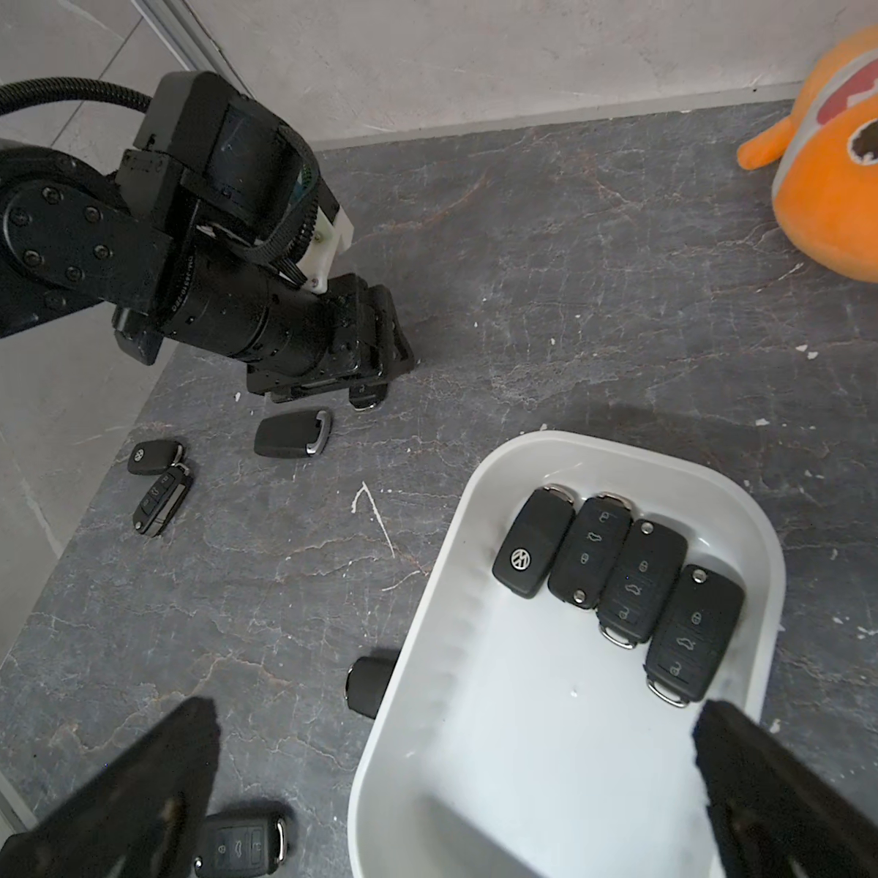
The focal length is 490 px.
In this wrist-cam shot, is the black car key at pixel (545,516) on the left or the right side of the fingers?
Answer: Measured against the claw, the black car key at pixel (545,516) lies right.
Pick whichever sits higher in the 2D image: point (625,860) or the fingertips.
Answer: The fingertips are higher in the 2D image.
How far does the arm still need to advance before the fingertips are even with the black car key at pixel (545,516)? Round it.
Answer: Depth-wise, along the approach, the black car key at pixel (545,516) lies in front of the fingers by 20 cm.
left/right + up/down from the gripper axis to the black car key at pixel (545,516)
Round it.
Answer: Aligning the claw with the black car key at pixel (545,516) in the gripper's frame takes 5 cm to the right and 10 cm down.
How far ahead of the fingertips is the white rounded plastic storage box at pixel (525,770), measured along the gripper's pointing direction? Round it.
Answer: The white rounded plastic storage box at pixel (525,770) lies ahead of the gripper tips, along the gripper axis, by 11 cm.
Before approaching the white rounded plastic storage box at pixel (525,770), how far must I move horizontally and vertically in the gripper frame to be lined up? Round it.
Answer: The in-plane displacement from the gripper axis to the white rounded plastic storage box at pixel (525,770) amounts to 3 cm to the right and 20 cm down.
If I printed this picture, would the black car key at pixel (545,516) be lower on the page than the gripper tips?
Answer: No.
